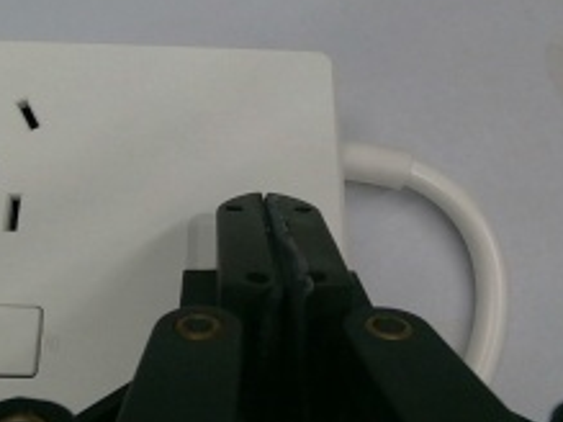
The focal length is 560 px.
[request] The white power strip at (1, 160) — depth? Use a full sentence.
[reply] The photo places the white power strip at (1, 160) at a depth of 5 inches.
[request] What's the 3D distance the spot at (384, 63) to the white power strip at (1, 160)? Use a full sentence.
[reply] Going straight from the spot at (384, 63) to the white power strip at (1, 160) covers 4 inches.
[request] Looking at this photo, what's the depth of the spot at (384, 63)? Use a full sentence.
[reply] The depth of the spot at (384, 63) is 7 inches.
